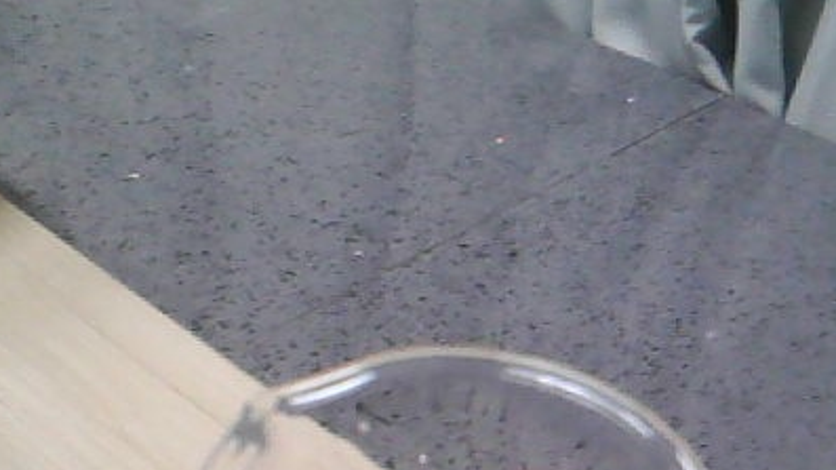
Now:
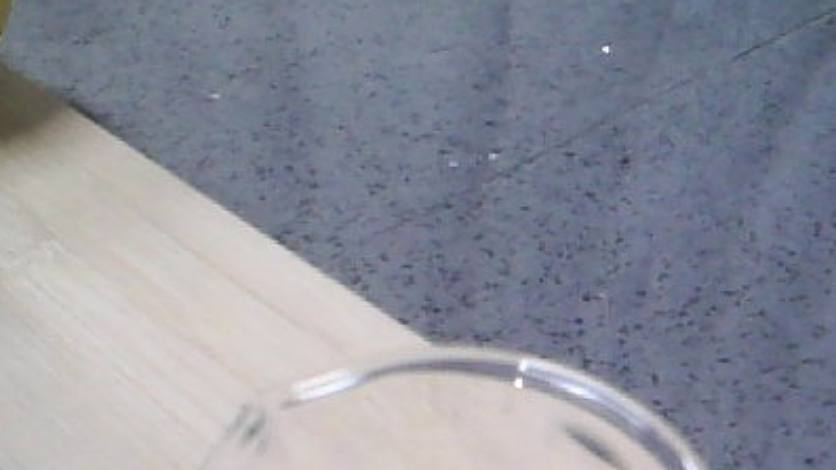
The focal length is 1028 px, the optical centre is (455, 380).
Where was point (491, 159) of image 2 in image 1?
[393, 248]
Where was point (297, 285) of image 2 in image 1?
[216, 379]
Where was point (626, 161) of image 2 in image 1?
[514, 254]
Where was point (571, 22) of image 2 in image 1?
[469, 111]
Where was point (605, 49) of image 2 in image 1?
[498, 141]
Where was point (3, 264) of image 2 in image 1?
out of view
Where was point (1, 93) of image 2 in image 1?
out of view
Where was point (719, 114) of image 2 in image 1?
[598, 209]
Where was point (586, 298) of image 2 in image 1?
hidden
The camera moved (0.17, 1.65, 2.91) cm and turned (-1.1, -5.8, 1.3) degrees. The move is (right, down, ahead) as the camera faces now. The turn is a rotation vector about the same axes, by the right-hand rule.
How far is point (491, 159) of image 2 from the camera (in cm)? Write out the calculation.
Same point in image 1: (393, 248)
Lens distortion: small
Corrected for the turn = (393, 248) rotated by (1.1, 5.8, -1.3) degrees = (494, 228)
Disparity in y = 228 − 159 = 69 px
Pixels from centre = 228 − 380 = -152 px
Depth = (focal length × move down − pixels from centre × move ahead) / disparity = (1028 × 1.65 − (-152) × 2.91) / 69 = (1696.2 − (-442.32)) / 69 = 2138.52 / 69 = 31.0 cm
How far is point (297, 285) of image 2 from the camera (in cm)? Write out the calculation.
Same point in image 1: (216, 379)
Lens distortion: small
Corrected for the turn = (216, 379) rotated by (1.1, 5.8, -1.3) degrees = (323, 364)
Disparity in y = 364 − 285 = 79 px
Pixels from centre = 364 − 380 = -16 px
Depth = (focal length × move down − pixels from centre × move ahead) / disparity = (1028 × 1.65 − (-16) × 2.91) / 79 = (1696.2 − (-46.56)) / 79 = 1742.76 / 79 = 22.1 cm
